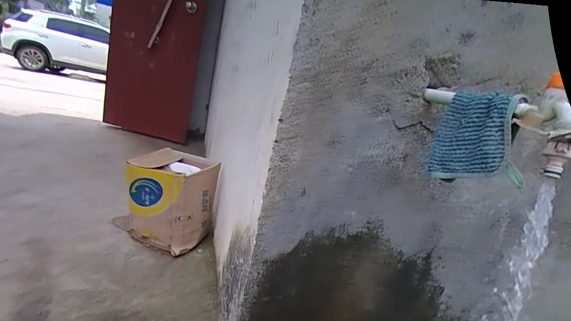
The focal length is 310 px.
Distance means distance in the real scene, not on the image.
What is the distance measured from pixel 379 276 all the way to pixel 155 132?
2.15 metres

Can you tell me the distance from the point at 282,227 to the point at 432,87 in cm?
40.0

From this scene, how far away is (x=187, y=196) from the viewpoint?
1.06 m

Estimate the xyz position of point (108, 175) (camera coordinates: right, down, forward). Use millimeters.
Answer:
(-915, 79, 1582)

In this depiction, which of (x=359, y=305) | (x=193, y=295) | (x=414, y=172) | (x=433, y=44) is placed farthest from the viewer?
(x=193, y=295)

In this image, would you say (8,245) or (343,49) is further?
(8,245)

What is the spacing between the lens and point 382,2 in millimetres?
516

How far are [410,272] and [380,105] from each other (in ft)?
1.34

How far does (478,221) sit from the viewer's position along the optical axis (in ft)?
2.34

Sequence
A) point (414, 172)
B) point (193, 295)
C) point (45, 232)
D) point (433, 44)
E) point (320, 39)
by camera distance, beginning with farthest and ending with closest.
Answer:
point (45, 232) > point (193, 295) > point (414, 172) > point (433, 44) > point (320, 39)

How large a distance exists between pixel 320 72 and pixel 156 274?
81.5 cm

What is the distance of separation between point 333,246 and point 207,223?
644 mm

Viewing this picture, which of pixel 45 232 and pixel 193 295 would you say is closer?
pixel 193 295

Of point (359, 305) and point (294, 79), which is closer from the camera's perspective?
point (294, 79)

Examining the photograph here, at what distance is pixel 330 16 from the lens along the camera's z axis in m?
0.51

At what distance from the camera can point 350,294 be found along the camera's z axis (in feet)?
2.30

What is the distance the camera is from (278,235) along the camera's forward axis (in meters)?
0.61

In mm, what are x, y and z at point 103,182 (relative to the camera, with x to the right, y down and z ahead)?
(-866, 104, 1456)

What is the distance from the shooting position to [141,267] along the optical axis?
0.97 meters

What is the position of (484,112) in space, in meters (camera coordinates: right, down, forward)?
(0.291, -0.070, 0.448)

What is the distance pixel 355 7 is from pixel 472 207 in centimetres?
51.4

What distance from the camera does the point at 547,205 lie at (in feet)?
1.18

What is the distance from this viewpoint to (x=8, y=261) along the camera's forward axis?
0.86m
